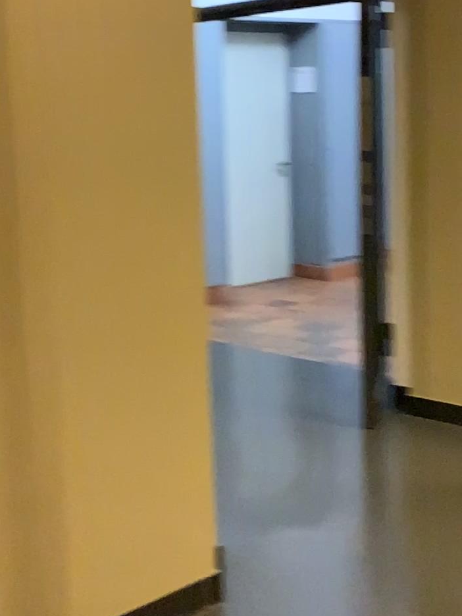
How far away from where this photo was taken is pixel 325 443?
4.59m

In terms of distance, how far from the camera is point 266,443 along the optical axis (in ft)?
15.1

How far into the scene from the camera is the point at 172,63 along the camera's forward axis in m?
2.81

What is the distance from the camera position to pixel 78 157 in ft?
8.66

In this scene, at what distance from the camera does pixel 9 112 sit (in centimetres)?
262

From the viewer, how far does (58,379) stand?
2.71 metres

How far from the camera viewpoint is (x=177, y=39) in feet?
9.25

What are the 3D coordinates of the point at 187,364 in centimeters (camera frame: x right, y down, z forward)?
(-12, 16, 299)

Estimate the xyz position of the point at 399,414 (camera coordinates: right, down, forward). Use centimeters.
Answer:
(78, 49, 497)

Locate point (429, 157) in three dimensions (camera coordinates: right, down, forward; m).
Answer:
(0.88, -0.68, 4.74)

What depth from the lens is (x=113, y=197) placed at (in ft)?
8.95

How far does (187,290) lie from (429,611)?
44.7 inches

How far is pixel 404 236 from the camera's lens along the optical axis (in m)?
4.80
